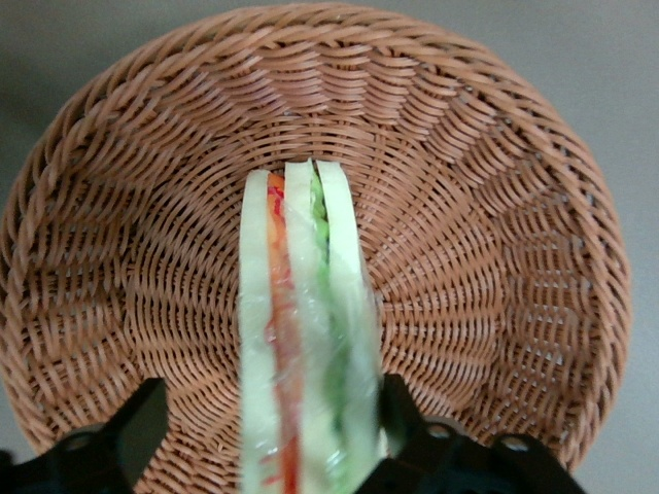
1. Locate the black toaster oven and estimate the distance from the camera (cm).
I don't see the black toaster oven anywhere in the frame.
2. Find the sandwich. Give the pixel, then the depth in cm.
(299, 268), 16 cm
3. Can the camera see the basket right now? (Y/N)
Y
